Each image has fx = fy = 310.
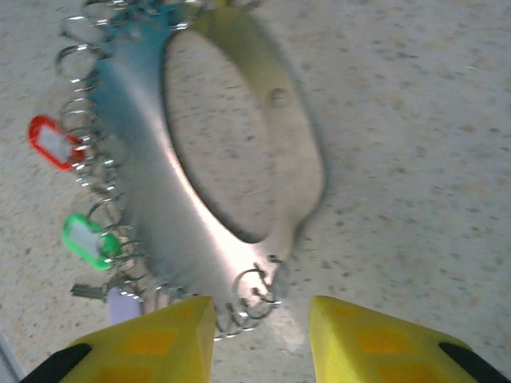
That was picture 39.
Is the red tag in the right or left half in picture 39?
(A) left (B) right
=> A
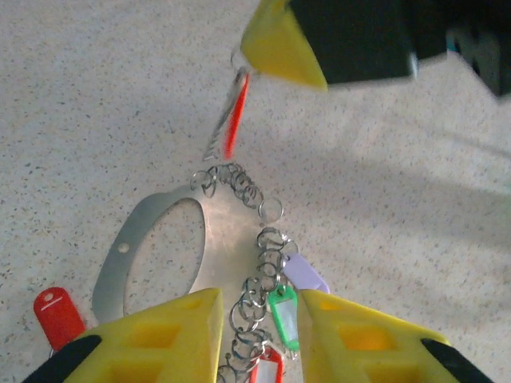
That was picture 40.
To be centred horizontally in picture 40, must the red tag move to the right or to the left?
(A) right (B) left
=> A
